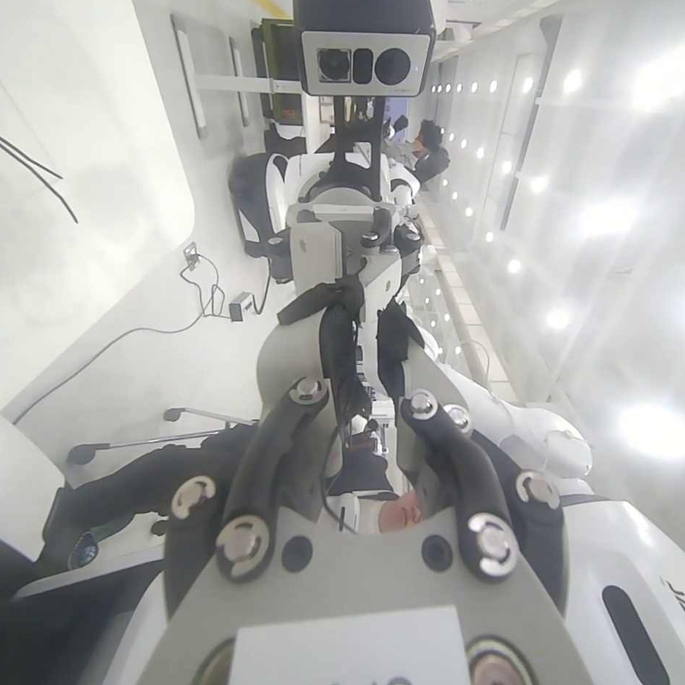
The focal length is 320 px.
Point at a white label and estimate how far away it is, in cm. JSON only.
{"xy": [402, 659], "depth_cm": 4.6}
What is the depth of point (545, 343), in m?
5.283
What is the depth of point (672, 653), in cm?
27.1
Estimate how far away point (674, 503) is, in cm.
371.7
